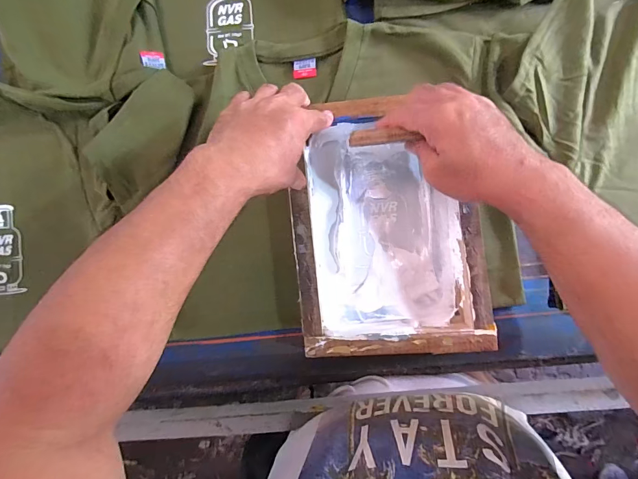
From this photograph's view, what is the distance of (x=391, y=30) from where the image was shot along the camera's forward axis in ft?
1.531

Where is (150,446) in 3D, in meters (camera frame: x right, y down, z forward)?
(-0.660, 0.810, 1.419)

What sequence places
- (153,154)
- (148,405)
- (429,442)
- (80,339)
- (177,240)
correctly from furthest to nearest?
(153,154) > (148,405) > (429,442) > (177,240) > (80,339)

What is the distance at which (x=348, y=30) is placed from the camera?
46.3 centimetres

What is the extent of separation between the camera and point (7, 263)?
0.514m

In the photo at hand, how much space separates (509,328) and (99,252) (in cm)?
46.1

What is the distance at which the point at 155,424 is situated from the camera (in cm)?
41.6

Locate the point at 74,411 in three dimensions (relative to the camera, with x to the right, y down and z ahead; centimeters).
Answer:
(-15.4, 10.8, 22.9)

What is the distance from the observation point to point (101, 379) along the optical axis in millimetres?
237

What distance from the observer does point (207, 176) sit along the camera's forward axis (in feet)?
0.955

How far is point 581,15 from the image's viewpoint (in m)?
0.427

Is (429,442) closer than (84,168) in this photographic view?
Yes

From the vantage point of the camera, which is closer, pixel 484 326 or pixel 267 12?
pixel 484 326

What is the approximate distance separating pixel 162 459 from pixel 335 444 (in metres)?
1.411

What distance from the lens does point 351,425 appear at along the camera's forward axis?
36.7 cm

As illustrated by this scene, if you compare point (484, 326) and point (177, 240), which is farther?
point (484, 326)

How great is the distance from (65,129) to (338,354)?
48.8 centimetres

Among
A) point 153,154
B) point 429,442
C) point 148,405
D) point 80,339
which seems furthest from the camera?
point 153,154

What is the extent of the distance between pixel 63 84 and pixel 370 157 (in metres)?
0.404

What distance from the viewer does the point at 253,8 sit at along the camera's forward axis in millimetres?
497

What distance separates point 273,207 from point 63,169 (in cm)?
30.8

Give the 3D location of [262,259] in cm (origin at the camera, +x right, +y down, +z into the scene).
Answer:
(-7.5, 2.6, 48.2)

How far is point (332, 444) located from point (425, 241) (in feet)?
0.852
